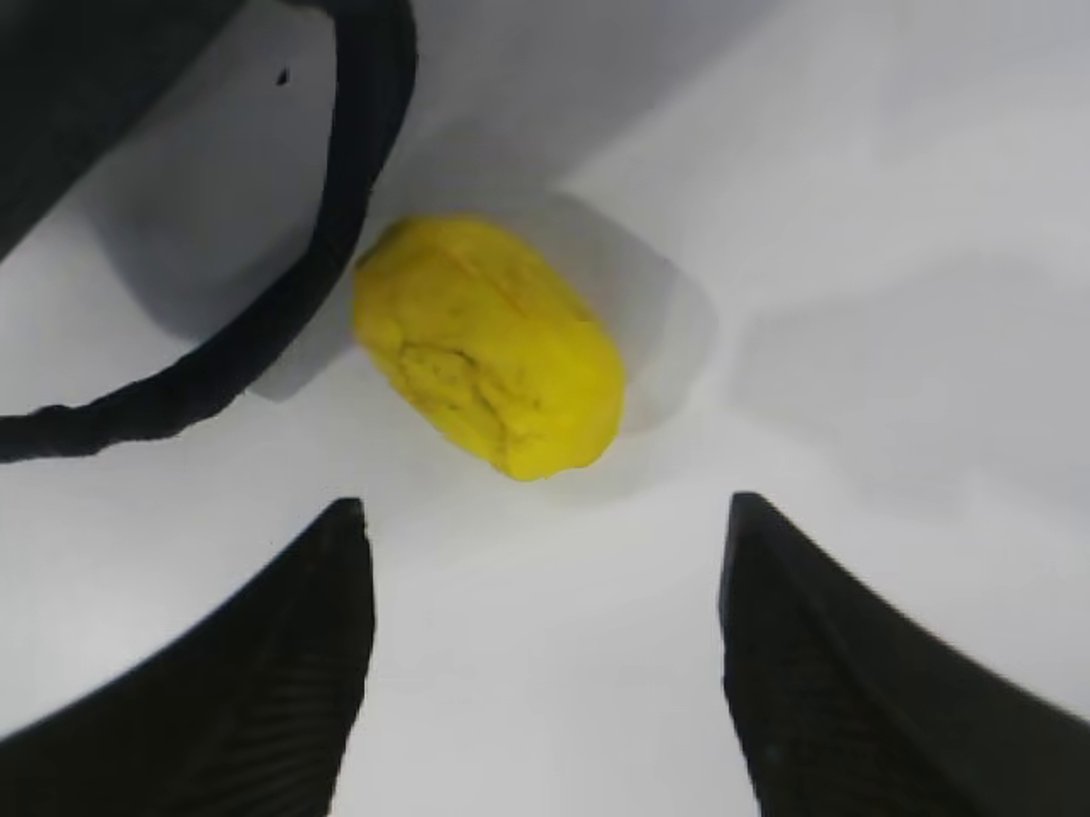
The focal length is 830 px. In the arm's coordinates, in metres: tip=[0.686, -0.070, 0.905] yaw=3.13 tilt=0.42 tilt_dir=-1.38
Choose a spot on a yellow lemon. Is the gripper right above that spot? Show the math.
Yellow lemon: pixel (489, 346)
Spot straight below the gripper: (564, 476)
Gap right in the picture ≈ -0.018 m
Gap up in the picture ≈ 0.033 m
Picture right, in the arm's axes = (cos(yaw), sin(yaw)) = (cos(3.13), sin(3.13)) = (-1.000, 0.012)
Picture up, in the arm's axes = (-sin(yaw), cos(yaw)) = (-0.012, -1.000)
Move = gap right * picture right + gap up * picture up = -0.018 * (-1.000, 0.012) + 0.033 * (-0.012, -1.000) = (0.018, -0.033) m
Target = tip + move = (0.686, -0.070) + (0.018, -0.033) = (0.704, -0.103) m
Length of the move = sqrt(0.018^2 + (-0.033)^2) = 0.038 m
Lined up (within 0.02 m)? 0.038 >= 0.02, so no
